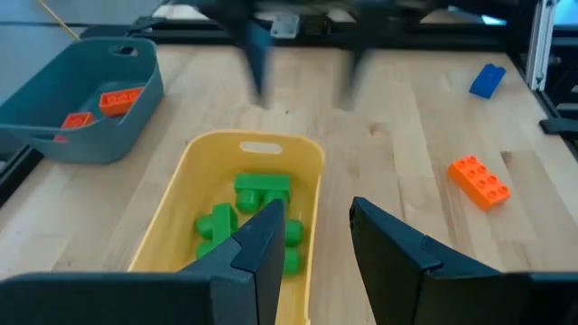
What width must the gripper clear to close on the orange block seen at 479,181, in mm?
38 mm

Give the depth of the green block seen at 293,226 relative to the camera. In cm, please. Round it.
30 cm

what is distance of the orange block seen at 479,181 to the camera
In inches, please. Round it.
13 in

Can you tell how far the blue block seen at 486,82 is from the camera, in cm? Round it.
46 cm

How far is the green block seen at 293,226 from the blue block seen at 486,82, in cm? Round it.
40 cm

